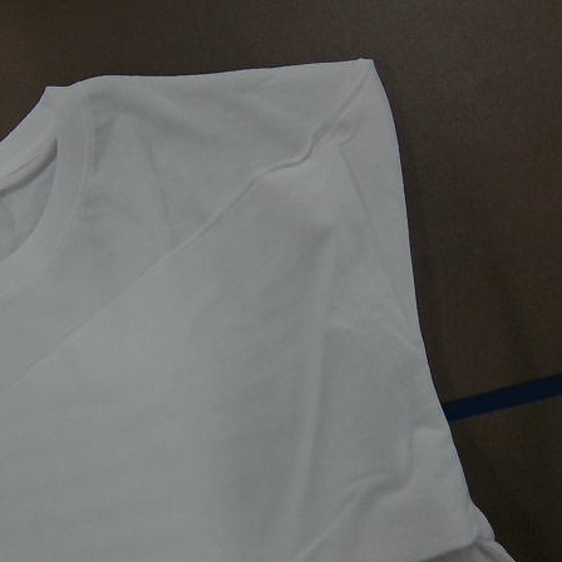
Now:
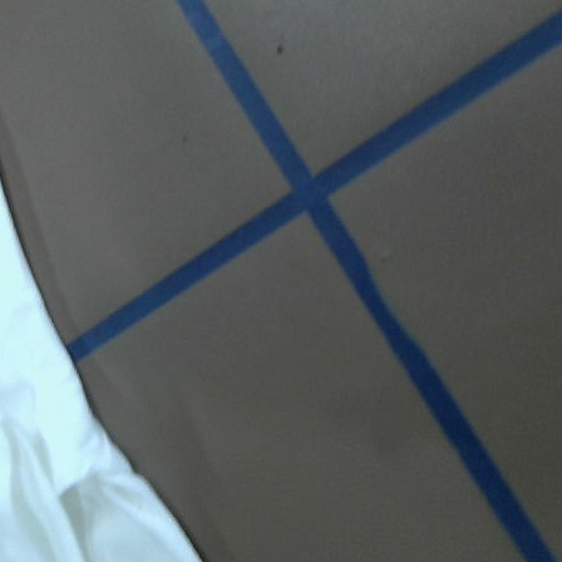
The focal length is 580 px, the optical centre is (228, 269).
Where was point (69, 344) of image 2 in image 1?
[444, 403]
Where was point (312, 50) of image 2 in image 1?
out of view
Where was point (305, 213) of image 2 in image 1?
out of view
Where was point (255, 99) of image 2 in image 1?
out of view
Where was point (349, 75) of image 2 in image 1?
out of view
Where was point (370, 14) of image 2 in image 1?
out of view
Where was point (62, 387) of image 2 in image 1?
[439, 443]
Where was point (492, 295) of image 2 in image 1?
out of view
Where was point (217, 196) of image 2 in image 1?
out of view
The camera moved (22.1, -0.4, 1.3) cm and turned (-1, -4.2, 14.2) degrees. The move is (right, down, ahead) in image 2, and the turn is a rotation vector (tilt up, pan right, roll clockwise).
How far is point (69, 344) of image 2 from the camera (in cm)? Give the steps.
In image 1: (444, 403)
Lens distortion: small
With the camera's turn undone = (444, 403) rotated by (1, 4.2, -14.2) degrees = (519, 333)
Parallax in x = 519 - 69 = 450 px
Pixels from centre = 519 - 228 = 291 px
Depth = (focal length * move right - pixels from centre * move ahead) / parallax = (580 * 22.1 - 291 * 1.3) / 450 = (12818 - 378.3) / 450 = 12439.7 / 450 = 27.6 cm
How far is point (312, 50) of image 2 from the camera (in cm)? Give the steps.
In image 1: out of view, so can't triangulate
Estimated depth: about 23.1 cm
